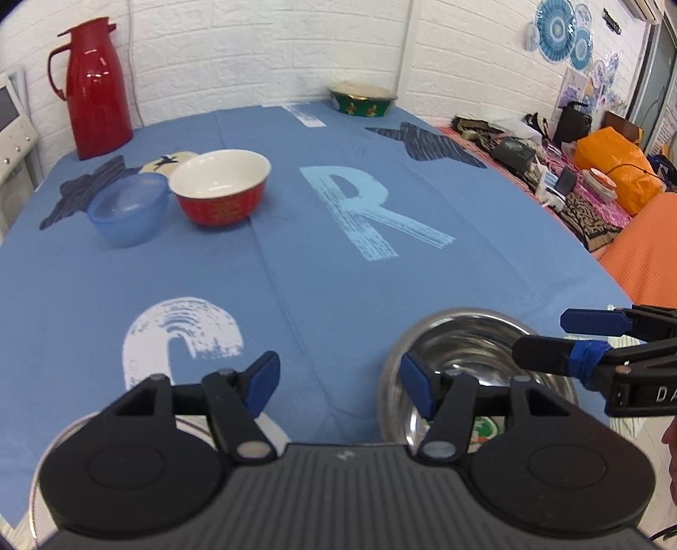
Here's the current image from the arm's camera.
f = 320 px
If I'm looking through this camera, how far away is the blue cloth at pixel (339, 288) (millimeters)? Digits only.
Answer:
274
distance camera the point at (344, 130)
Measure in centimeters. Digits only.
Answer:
55.0
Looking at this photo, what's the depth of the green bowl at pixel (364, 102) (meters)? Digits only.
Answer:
0.599
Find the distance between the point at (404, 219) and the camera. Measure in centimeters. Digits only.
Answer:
36.1
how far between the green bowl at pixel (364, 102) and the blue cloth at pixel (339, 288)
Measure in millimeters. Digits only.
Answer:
509
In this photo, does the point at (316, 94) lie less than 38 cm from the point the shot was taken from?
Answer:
no
